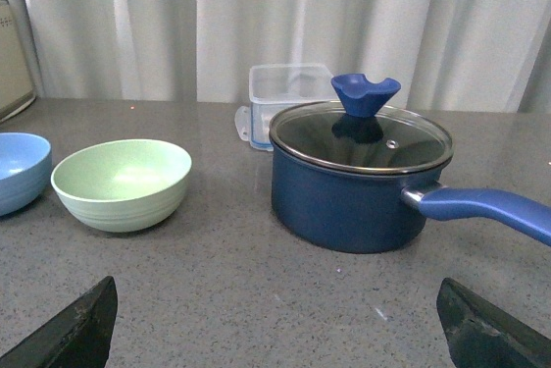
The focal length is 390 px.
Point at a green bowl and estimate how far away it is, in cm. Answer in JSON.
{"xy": [121, 185], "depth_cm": 42.9}
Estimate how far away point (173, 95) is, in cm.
75.5
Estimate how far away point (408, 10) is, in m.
0.623
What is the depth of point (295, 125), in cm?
38.7
